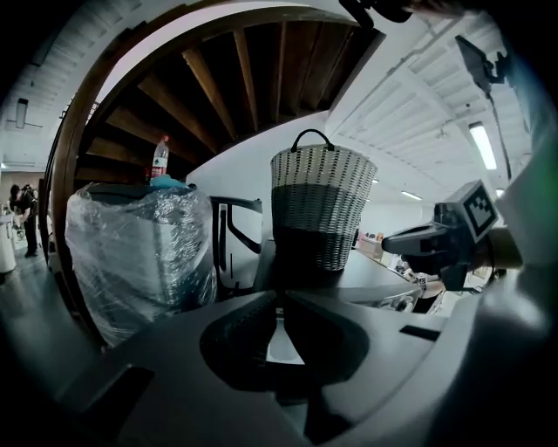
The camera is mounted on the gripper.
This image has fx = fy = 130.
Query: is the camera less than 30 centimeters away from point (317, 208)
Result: no
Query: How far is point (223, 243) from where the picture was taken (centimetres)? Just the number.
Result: 110.5
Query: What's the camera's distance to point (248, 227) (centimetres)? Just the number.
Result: 117.1
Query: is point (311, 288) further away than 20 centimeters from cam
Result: yes
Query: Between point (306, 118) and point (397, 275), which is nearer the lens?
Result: point (397, 275)
